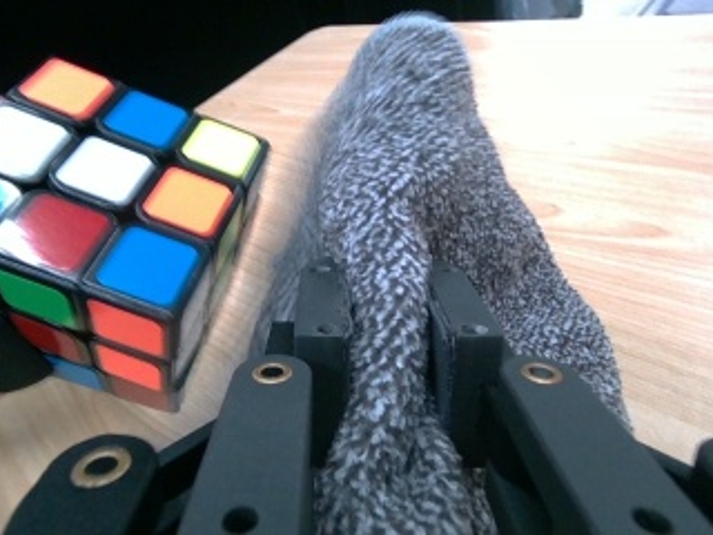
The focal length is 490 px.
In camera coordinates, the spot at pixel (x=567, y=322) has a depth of 13.7 cm.
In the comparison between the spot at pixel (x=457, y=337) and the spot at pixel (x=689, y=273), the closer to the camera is the spot at pixel (x=457, y=337).
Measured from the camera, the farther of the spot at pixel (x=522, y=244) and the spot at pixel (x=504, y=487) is the spot at pixel (x=522, y=244).
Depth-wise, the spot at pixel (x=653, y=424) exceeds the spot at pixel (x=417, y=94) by 5.4 cm.
